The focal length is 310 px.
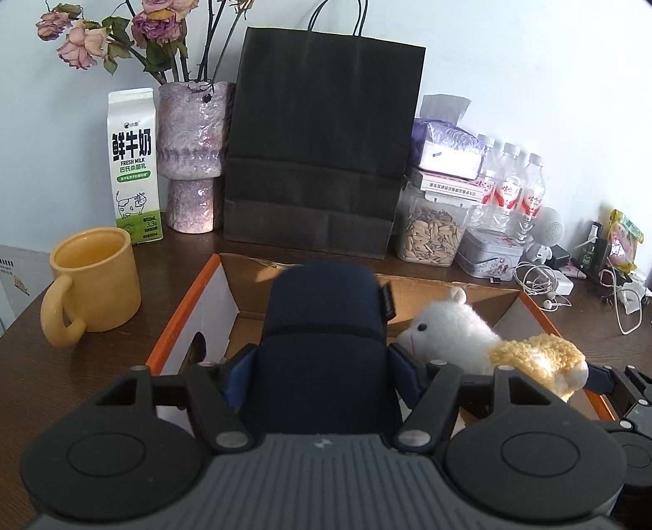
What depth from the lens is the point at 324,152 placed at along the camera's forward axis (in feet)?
1.355

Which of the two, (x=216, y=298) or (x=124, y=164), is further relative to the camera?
(x=124, y=164)

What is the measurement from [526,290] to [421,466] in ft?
1.665

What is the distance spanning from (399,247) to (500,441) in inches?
17.42

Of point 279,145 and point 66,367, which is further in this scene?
point 279,145

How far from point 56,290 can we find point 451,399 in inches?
11.56

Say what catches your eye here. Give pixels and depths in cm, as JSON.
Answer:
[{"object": "brown bench", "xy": [77, 369], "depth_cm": 20.4}, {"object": "black paper bag", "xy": [322, 140], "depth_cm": 40.6}, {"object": "open cardboard box", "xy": [189, 311], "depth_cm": 20.7}, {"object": "yellow mug", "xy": [93, 282], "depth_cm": 22.5}, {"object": "dark blue pouch", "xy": [326, 328], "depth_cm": 13.1}]

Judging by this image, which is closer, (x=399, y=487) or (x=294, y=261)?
(x=399, y=487)

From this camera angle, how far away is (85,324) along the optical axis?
0.237 meters

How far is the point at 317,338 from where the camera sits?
127mm

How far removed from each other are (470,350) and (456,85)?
1.611 feet

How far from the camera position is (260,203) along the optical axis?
1.460 feet

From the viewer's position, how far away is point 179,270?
0.375 metres

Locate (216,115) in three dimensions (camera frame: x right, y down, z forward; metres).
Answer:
(-0.156, -0.215, 0.388)

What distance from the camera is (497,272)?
1.540 ft

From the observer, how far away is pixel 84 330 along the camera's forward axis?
23.5 centimetres

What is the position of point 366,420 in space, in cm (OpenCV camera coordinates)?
(1.5, 5.8, 10.5)

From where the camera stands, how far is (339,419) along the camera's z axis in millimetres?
103
